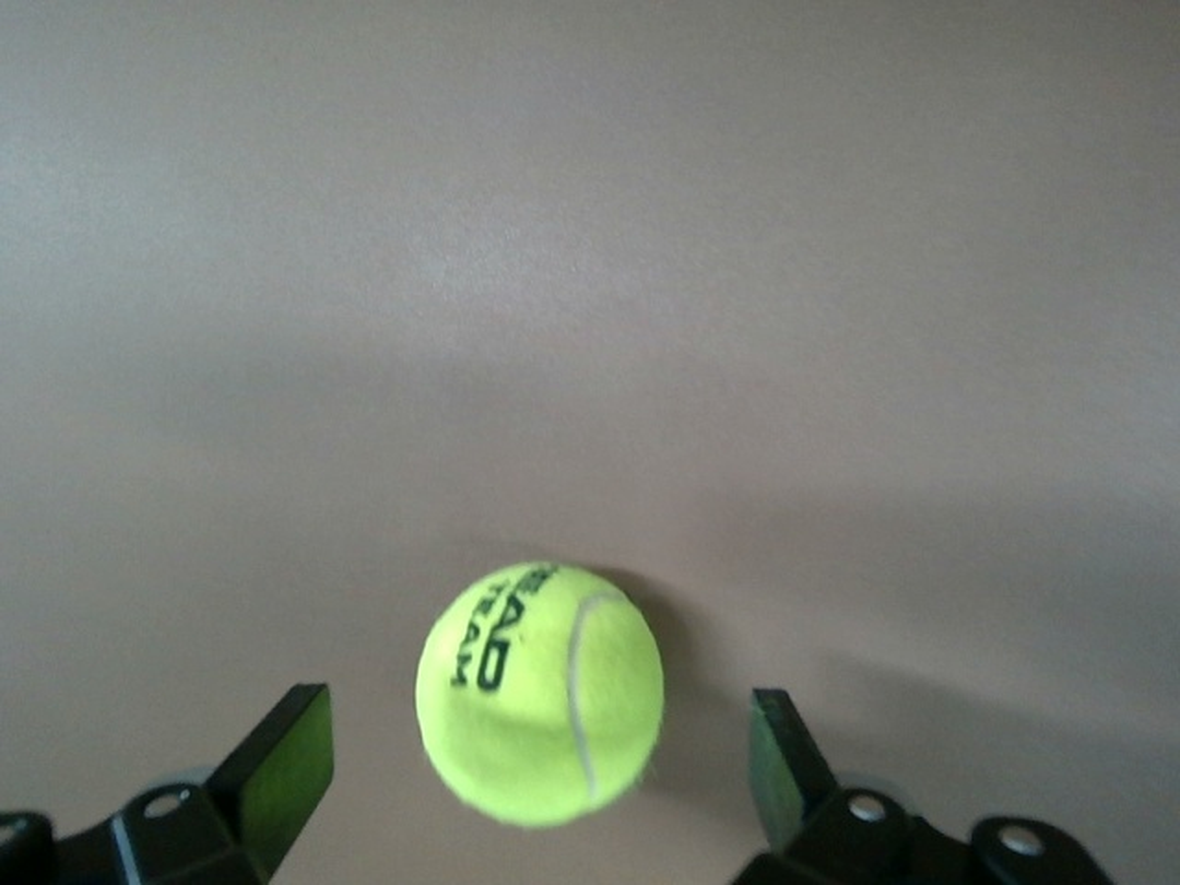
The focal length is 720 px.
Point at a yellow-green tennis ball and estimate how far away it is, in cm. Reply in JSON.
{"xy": [539, 692], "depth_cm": 17.3}
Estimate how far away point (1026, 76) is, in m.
0.178
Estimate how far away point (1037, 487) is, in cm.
18.4
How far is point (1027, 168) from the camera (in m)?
0.179
